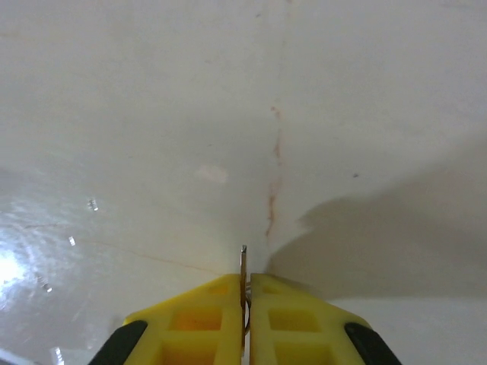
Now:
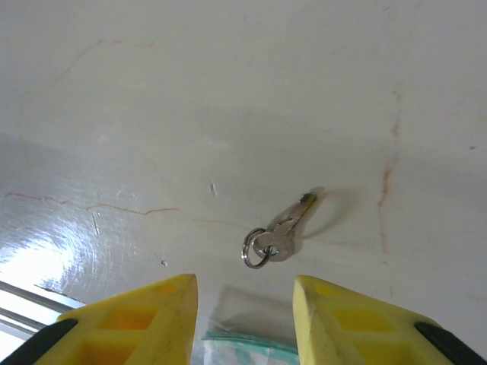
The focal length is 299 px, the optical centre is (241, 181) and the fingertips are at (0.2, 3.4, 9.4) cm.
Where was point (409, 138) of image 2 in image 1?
[292, 160]
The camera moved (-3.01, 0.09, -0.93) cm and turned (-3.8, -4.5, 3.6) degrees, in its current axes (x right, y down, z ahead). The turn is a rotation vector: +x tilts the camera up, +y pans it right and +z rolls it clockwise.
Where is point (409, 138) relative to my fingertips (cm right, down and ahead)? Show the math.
Match in image 1: (292, 160)
Lens distortion: small
Without the rotation = (292, 160) rotated by (3.8, 4.5, -3.6) degrees = (315, 135)
Parallax in x = 315 - 409 = -94 px
Pixels from centre = 315 - 241 = 74 px
Depth = (focal length · move right - pixels from centre · move ahead) / parallax = (299 · (-3.01) - 74 · (-0.93)) / (-94) = (-899.99 - (-68.82)) / (-94) = -831.17 / (-94) = 8.8 cm
Right of the camera = (x - centre x) · depth / focal length = (409 - 241) · 8.8 / 299 = 4.9 cm
Down from the camera = (y - centre y) · depth / focal length = (138 - 181) · 8.8 / 299 = -1.3 cm
From the fingertips = (right, down, depth) - fingertips = (4.9, -1.3, 8.8) - (0.2, 3.4, 9.4) = (4.7, -4.7, -0.6) cm
Between the fingers? no
